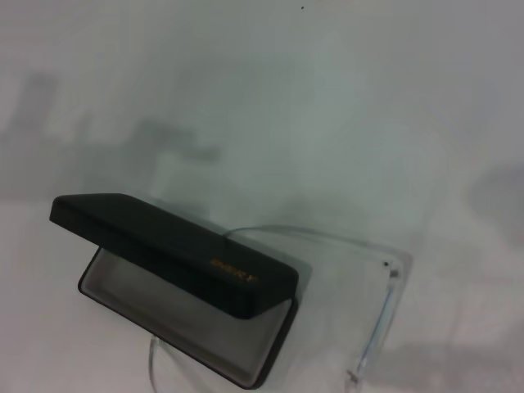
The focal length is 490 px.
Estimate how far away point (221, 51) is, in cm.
43.7
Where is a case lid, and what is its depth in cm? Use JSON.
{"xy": [226, 273], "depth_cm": 28.7}
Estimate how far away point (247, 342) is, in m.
0.335
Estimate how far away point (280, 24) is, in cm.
42.3
